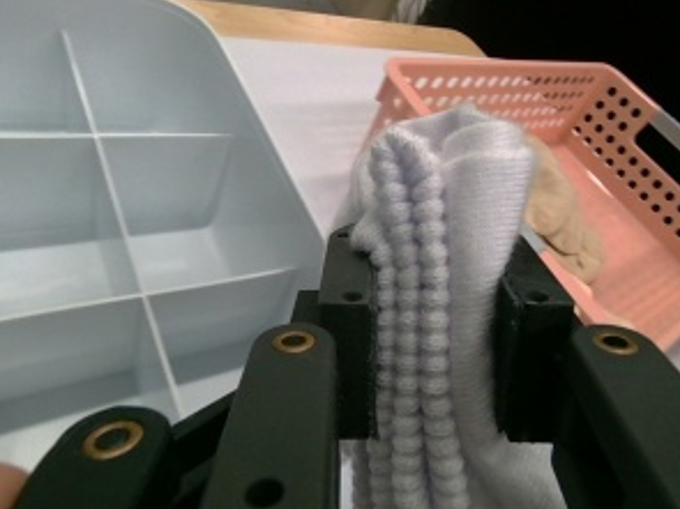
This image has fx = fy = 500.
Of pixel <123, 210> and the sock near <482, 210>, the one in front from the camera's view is the sock near <482, 210>.
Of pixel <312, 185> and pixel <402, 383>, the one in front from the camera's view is pixel <402, 383>.
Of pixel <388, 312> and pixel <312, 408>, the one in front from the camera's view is pixel <312, 408>.
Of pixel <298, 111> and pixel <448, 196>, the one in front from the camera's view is pixel <448, 196>.
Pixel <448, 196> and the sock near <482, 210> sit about 0.7 cm from each other.
